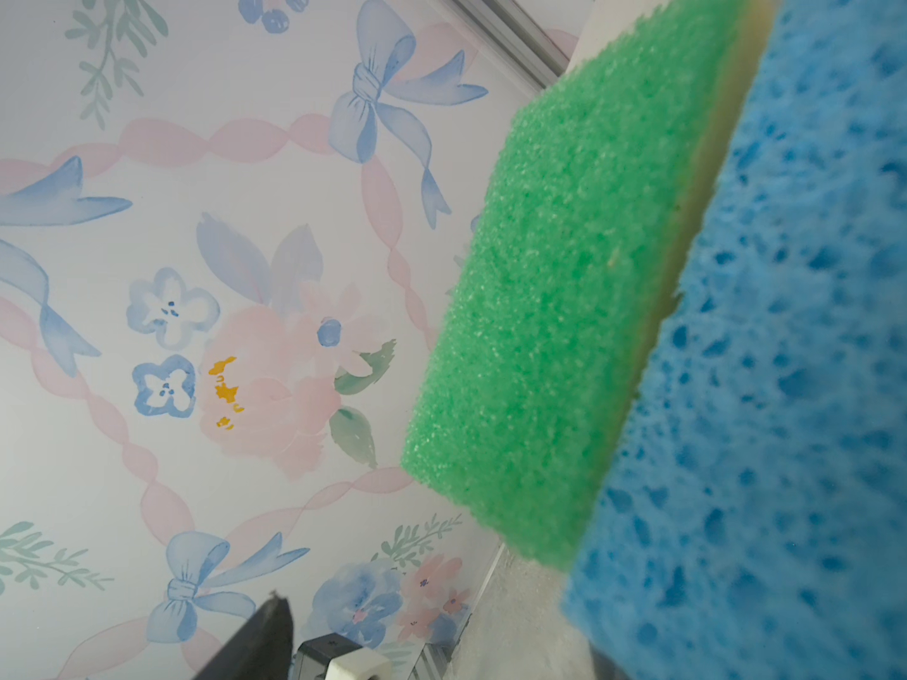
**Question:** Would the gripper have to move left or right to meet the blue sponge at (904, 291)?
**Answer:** right

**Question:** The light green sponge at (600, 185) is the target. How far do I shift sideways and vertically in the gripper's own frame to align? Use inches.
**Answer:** Move 1.5 inches right and 3.2 inches up.

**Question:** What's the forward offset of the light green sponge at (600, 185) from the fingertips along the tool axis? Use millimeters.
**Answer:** Roughly 41 millimeters ahead of the tips.

